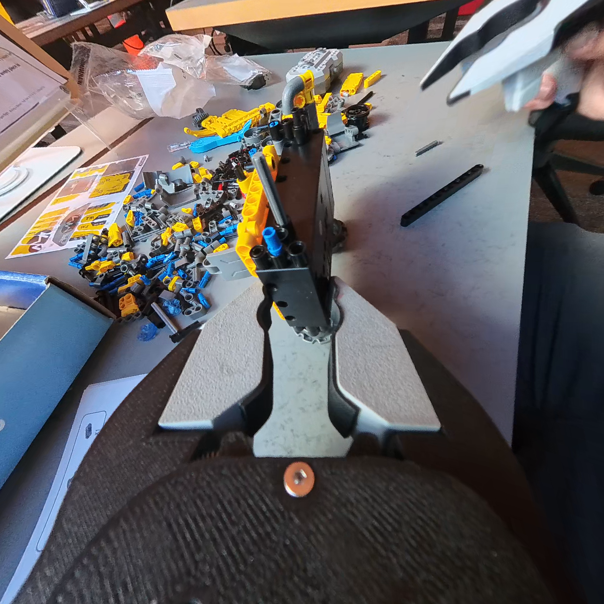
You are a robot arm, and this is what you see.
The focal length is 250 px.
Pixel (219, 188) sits 301 mm from the camera.
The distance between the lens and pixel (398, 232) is 225 mm.
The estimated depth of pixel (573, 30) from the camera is 166 mm.
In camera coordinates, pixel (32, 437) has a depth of 167 mm.
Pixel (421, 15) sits 441 mm from the camera.
